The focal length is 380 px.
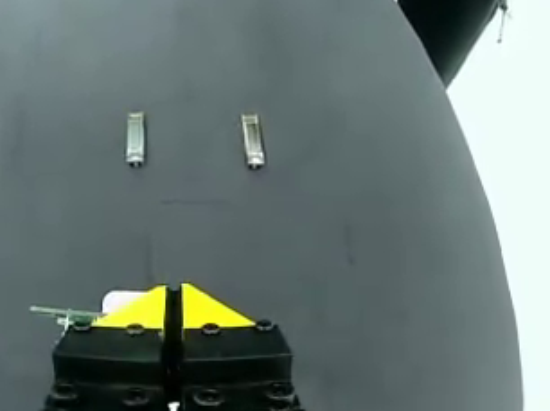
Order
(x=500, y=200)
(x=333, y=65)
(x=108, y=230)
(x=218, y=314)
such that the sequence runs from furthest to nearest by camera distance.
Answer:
(x=500, y=200), (x=333, y=65), (x=108, y=230), (x=218, y=314)

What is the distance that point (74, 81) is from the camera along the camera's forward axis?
0.324m

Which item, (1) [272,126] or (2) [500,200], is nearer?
(1) [272,126]

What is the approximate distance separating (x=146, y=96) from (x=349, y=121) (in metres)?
0.199

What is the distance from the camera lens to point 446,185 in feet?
1.169

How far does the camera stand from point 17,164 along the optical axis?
27.8 cm

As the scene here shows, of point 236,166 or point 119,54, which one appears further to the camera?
point 119,54

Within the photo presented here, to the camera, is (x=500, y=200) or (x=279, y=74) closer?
(x=279, y=74)

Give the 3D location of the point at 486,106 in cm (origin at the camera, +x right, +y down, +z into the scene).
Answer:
(107.2, -43.1, 163.3)

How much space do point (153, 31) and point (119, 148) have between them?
0.157 meters

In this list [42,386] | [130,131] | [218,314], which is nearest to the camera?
[218,314]

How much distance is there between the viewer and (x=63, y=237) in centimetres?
26.4

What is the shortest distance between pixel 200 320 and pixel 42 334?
20.2 centimetres

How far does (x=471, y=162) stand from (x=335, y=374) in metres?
0.261

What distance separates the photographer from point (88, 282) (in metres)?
0.255

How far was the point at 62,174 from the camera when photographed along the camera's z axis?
11.18 inches

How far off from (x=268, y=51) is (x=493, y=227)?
30.4 cm

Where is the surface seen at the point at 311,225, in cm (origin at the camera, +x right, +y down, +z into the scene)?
(3.0, 1.6, 31.1)

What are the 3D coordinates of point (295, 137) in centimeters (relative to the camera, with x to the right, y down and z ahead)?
(2.0, -6.2, 34.5)

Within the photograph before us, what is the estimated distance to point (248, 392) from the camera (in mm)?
85

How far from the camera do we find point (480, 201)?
0.357 metres

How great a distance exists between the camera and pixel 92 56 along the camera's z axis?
1.122 feet

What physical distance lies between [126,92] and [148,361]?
31.0 centimetres
